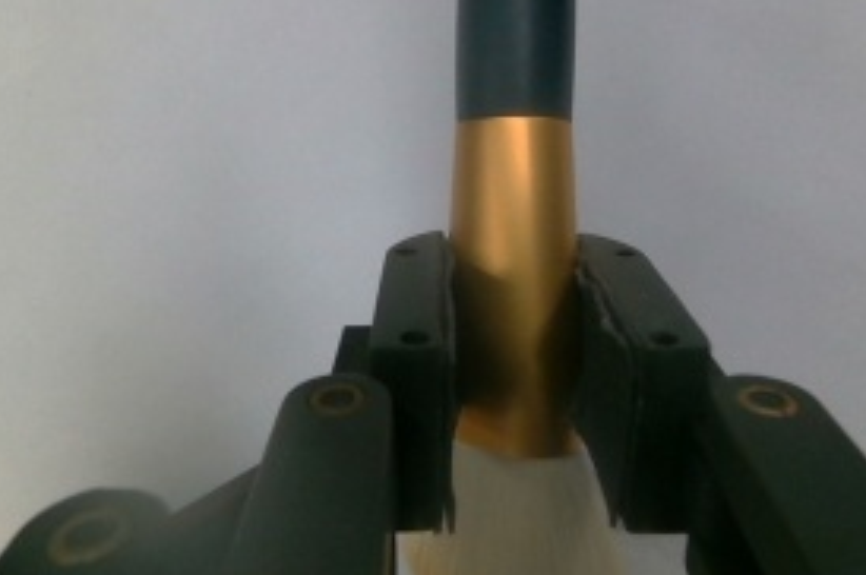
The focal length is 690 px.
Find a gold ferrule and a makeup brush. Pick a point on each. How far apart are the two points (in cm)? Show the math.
Gold ferrule: at (510, 225), depth ~ 8.0 cm
Makeup brush: at (519, 570), depth ~ 7.6 cm
Difference across the image ~ 3.8 cm
Depth difference = 8.0 - 7.6 = 0.4 cm
Total distance = sqrt(difference across the image**2 + depth difference**2) = sqrt(3.8**2 + 0.4**2) = 3.8 cm
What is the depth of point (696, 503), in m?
0.066
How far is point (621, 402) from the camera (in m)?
0.068
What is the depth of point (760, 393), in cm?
6.6
